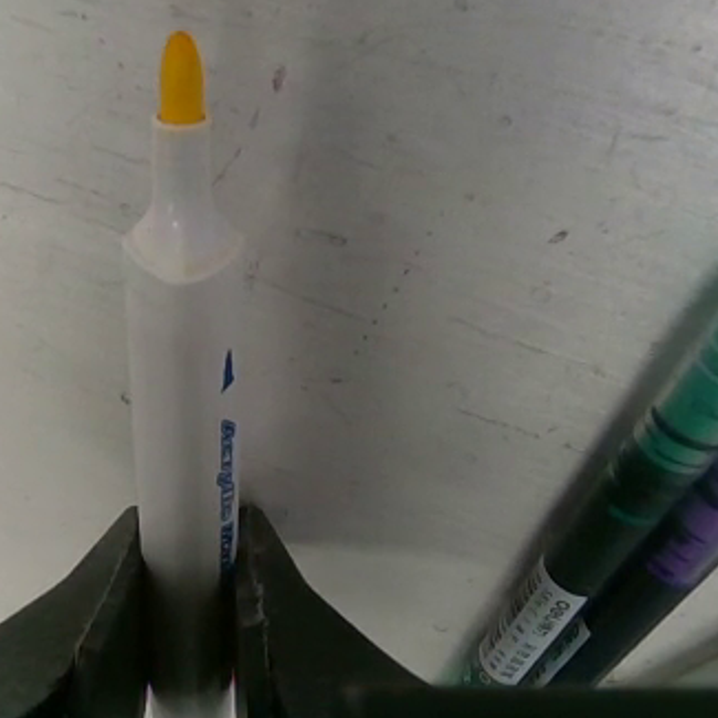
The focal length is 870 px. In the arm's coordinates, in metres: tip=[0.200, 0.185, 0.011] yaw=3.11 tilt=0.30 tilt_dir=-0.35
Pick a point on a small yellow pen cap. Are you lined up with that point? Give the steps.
Small yellow pen cap: at (180, 76)
Spot straight below the gripper: (201, 514)
Offset right in the image ~ 0.003 m
Offset up in the image ~ 0.082 m
Image right, in the arm's axes = (cos(yaw), sin(yaw)) = (cos(3.11), sin(3.11)) = (-1.000, 0.032)
Image up, in the arm's axes = (-sin(yaw), cos(yaw)) = (-0.032, -1.000)
Move = offset right * image right + offset up * image up = 0.003 * (-1.000, 0.032) + 0.082 * (-0.032, -1.000) = (-0.006, -0.082) m
New position = tip + move = (0.200, 0.185) + (-0.006, -0.082) = (0.194, 0.103) m
Distance to move = sqrt((-0.006)**2 + (-0.082)**2) = 0.082 m
Lined up (within 0.02 m)? 0.082 >= 0.02, so no
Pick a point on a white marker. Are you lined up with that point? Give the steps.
White marker: at (180, 252)
Spot straight below the gripper: (201, 514)
Offset right in the image ~ 0.005 m (as if seen from straight overhead; perspective puts the point's pixel left of the landing spot)
Offset up in the image ~ 0.067 m
Image right, in the arm's axes = (cos(yaw), sin(yaw)) = (cos(3.11), sin(3.11)) = (-1.000, 0.032)
Image up, in the arm's axes = (-sin(yaw), cos(yaw)) = (-0.032, -1.000)
Move = offset right * image right + offset up * image up = 0.005 * (-1.000, 0.032) + 0.067 * (-0.032, -1.000) = (-0.007, -0.067) m
New position = tip + move = (0.200, 0.185) + (-0.007, -0.067) = (0.193, 0.118) m
Distance to move = sqrt((-0.007)**2 + (-0.067)**2) = 0.067 m
Lined up (within 0.02 m)? 0.067 >= 0.02, so no
